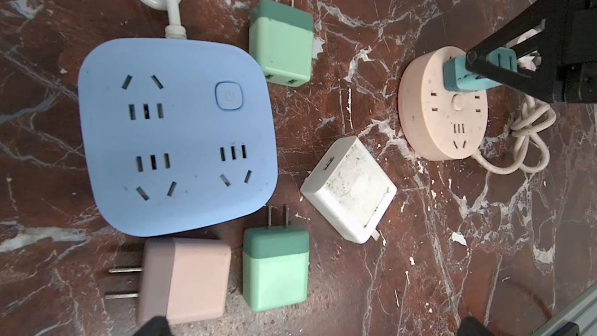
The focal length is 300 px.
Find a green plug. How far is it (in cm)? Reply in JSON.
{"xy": [275, 245], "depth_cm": 19.6}
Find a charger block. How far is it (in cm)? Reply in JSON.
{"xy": [179, 143], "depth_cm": 16.5}
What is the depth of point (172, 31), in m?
0.17
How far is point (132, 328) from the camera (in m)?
0.18
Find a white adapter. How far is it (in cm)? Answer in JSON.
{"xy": [350, 189], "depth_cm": 22.1}
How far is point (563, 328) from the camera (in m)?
0.44
